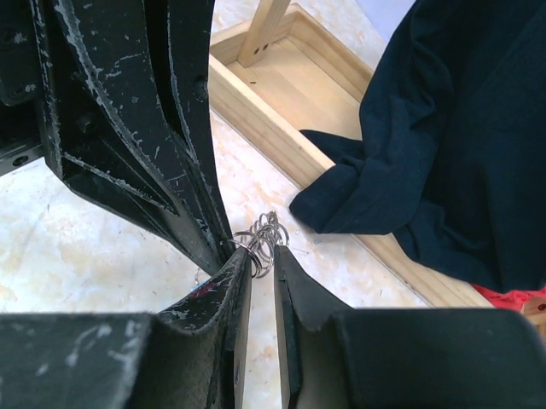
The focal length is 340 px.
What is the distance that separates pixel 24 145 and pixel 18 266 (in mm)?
170

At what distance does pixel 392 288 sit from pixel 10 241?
367mm

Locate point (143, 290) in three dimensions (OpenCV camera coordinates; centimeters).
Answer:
(-10.7, 6.9, 27.6)

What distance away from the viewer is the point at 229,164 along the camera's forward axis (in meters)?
0.375

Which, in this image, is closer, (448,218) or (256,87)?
(448,218)

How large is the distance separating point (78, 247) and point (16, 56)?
0.220 metres

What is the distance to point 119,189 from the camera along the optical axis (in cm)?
14.9

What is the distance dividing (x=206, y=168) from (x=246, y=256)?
0.131 feet

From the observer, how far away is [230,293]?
0.095 metres

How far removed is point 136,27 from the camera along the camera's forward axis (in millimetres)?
85

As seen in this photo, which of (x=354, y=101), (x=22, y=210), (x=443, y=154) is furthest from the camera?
(x=354, y=101)

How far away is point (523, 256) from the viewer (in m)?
0.292

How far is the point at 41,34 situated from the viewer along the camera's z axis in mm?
81

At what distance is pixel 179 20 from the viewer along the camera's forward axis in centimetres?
9.5

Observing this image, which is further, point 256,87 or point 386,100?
point 256,87

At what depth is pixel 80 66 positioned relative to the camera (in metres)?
0.082

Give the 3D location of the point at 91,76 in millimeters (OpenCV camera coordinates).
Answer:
(-46, -33, 83)

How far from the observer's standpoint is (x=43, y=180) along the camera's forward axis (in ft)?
0.938

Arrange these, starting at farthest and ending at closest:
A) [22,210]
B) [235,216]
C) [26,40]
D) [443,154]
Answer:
[443,154] > [235,216] > [22,210] > [26,40]

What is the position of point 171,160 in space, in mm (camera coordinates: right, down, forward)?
(-35, -16, 115)

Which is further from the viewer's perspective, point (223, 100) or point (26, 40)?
point (223, 100)

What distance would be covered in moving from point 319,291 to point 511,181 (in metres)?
0.274

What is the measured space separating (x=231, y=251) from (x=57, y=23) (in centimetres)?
10.0
